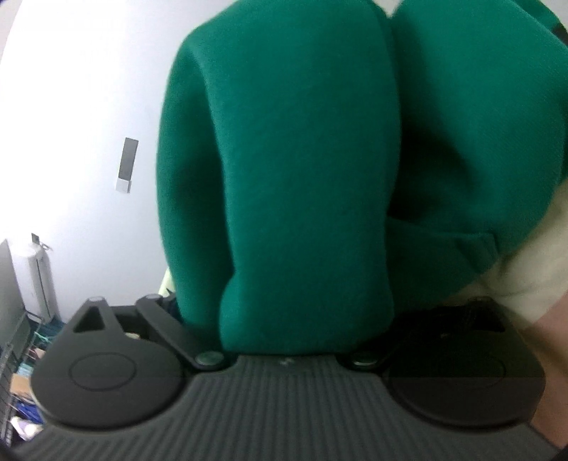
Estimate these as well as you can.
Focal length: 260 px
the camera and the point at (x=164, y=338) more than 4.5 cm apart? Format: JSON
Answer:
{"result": true}
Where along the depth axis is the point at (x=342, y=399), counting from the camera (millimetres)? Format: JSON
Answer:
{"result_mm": 44}
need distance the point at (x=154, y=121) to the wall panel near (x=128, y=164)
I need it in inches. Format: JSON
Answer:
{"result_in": 13.3}
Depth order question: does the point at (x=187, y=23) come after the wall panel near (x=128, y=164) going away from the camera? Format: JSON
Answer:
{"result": false}
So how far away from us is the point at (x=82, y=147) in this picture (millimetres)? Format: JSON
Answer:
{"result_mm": 1334}
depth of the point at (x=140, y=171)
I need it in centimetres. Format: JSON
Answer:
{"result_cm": 153.0}
